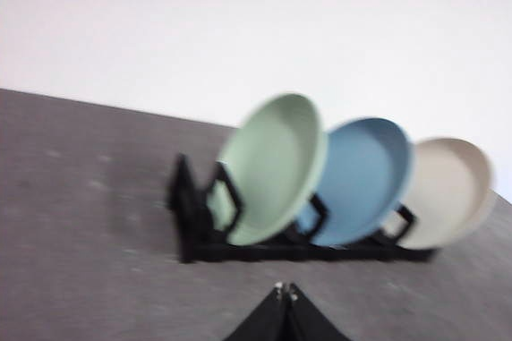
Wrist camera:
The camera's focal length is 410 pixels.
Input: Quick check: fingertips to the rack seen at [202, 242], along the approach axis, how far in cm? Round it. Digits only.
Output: 31
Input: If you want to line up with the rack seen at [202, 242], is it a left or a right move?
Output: left
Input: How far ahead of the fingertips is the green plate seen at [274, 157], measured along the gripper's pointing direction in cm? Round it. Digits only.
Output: 40
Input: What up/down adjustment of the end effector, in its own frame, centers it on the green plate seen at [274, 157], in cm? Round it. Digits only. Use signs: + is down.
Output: 4
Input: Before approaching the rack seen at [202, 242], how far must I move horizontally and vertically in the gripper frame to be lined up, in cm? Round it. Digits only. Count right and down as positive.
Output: [-10, 12]
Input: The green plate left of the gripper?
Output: Yes
